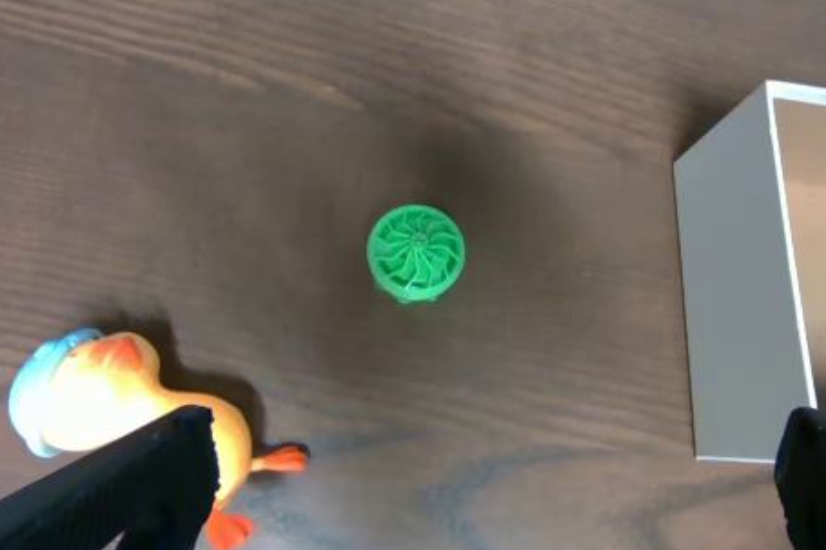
1. If the green round toy seen at (414, 240) got shoved toward the yellow duck toy seen at (88, 394), would it move to the right from the camera's view?
(a) yes
(b) no
b
2. From the camera's view, to catch the yellow duck toy seen at (88, 394) before it topples sideways into the green round toy seen at (414, 240), put the support on its right or left side?
(a) right
(b) left
a
